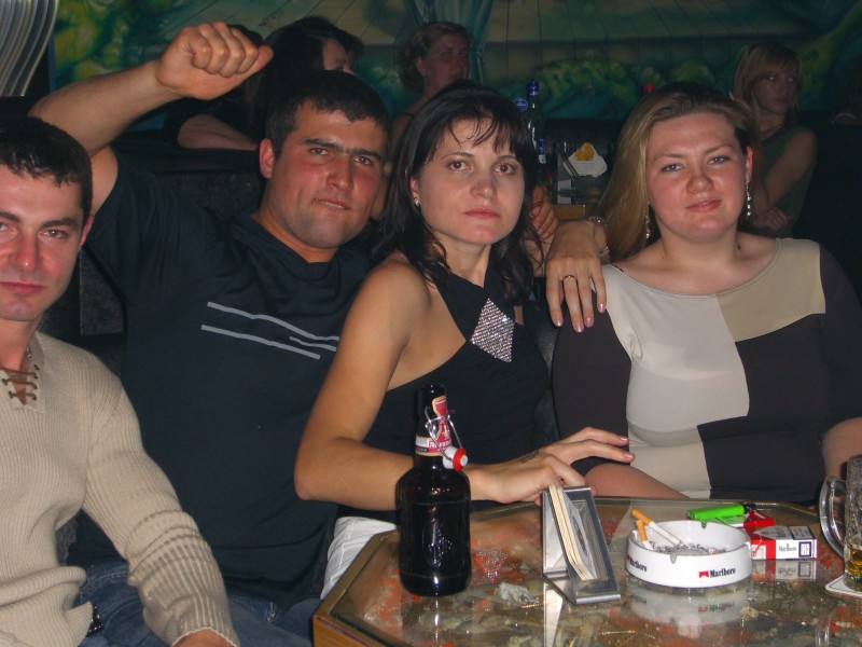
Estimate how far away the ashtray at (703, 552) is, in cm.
188.2
